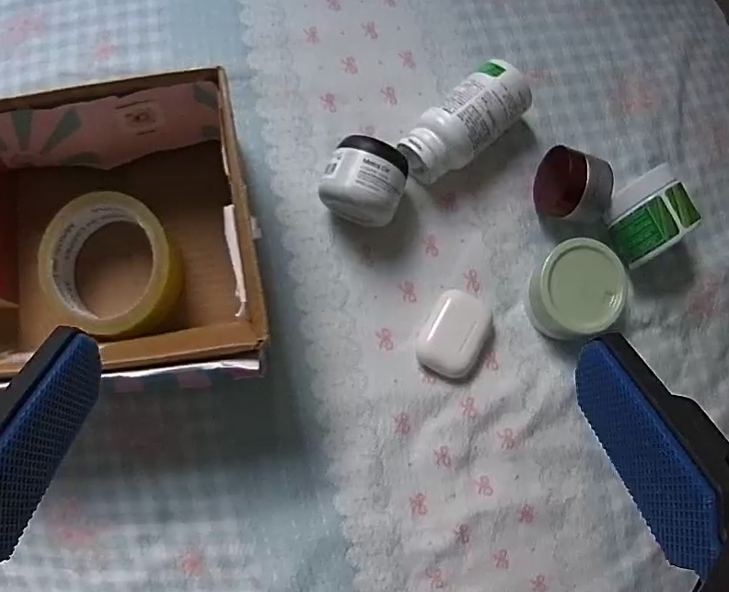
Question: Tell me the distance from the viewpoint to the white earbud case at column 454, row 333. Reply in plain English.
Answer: From the look of it, the white earbud case at column 454, row 333 is 0.387 meters from the camera.

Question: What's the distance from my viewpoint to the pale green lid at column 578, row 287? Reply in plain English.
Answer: Along the camera's viewing axis, the pale green lid at column 578, row 287 is 0.380 meters out.

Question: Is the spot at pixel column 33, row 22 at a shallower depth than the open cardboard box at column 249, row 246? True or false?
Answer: false

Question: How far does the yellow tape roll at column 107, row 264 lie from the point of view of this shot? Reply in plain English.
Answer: The scene depth at the yellow tape roll at column 107, row 264 is 0.378 meters.

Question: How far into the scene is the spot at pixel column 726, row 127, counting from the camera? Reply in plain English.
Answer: From the lens, the spot at pixel column 726, row 127 is about 0.448 meters away.

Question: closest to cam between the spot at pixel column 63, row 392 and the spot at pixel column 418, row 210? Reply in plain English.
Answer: Between the spot at pixel column 63, row 392 and the spot at pixel column 418, row 210, the lens is nearest to the spot at pixel column 63, row 392.

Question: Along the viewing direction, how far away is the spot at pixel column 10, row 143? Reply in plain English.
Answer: The spot at pixel column 10, row 143 appears at a camera distance of 0.329 meters.

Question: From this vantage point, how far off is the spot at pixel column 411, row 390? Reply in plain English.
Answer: The scene depth at the spot at pixel column 411, row 390 is 0.392 meters.

